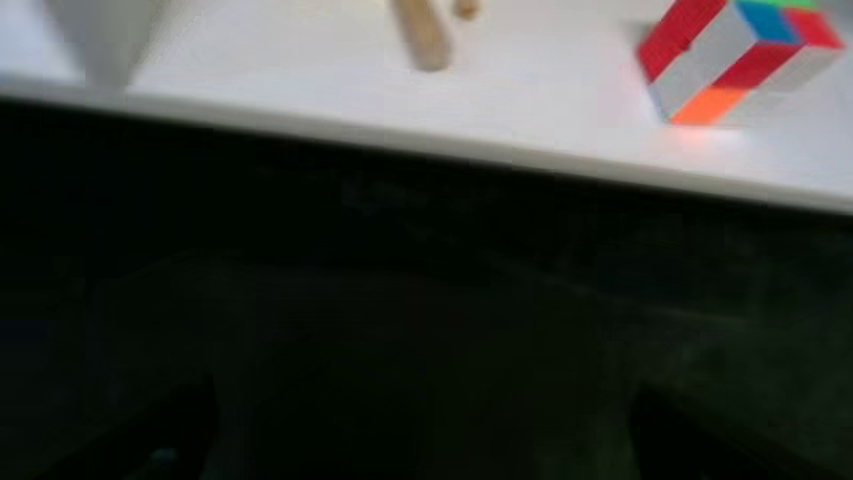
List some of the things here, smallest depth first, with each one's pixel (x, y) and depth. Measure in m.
- colorful puzzle cube: [707, 62], 0.189 m
- small wooden piece: [428, 43], 0.196 m

